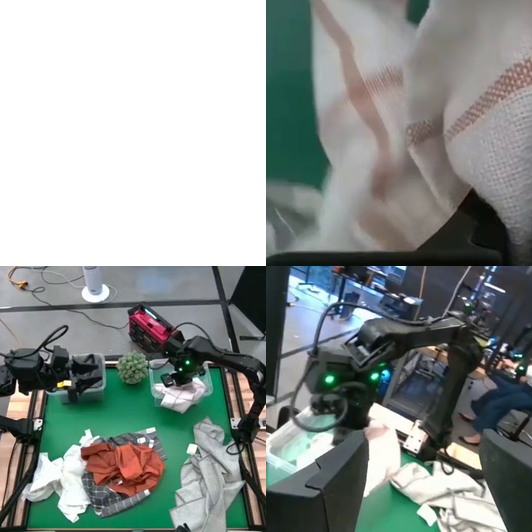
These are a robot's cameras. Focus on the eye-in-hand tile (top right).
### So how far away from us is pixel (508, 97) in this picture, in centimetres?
8.3 centimetres.

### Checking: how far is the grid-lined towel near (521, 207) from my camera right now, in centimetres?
7.7 centimetres.

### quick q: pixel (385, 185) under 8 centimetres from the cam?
No.

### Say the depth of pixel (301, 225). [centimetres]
30.9 centimetres.

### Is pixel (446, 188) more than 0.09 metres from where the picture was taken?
Yes.

